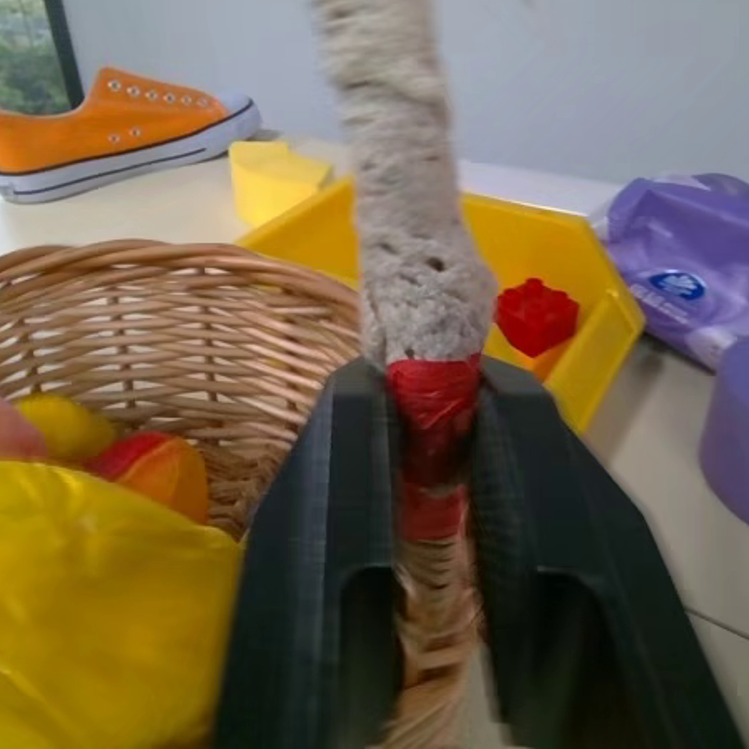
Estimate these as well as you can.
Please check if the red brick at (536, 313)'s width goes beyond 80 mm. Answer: No.
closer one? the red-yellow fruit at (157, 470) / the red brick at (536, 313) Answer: That's the red-yellow fruit.
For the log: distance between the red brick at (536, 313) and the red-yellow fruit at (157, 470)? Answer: Around 200 mm, point to point.
